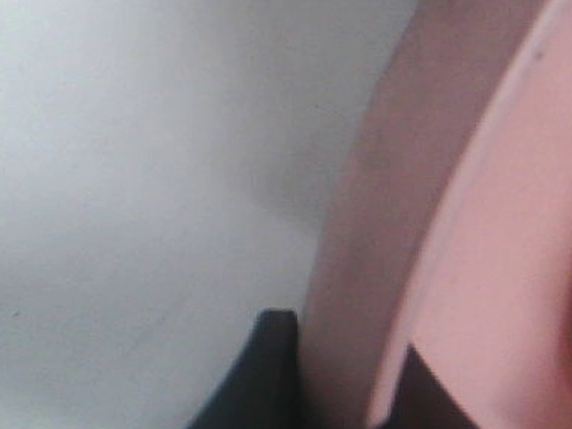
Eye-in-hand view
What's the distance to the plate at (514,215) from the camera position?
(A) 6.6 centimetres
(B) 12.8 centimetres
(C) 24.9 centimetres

B

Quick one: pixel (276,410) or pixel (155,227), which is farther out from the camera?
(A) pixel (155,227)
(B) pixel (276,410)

A

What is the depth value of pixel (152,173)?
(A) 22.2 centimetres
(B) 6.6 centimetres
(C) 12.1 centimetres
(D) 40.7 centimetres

A

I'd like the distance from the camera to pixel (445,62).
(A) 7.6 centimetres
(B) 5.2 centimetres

A

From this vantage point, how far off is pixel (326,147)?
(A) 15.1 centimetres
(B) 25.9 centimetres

B

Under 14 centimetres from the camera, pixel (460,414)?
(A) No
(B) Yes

B

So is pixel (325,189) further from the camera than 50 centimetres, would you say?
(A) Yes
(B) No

B

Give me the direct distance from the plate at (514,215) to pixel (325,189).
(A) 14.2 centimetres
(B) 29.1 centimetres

A

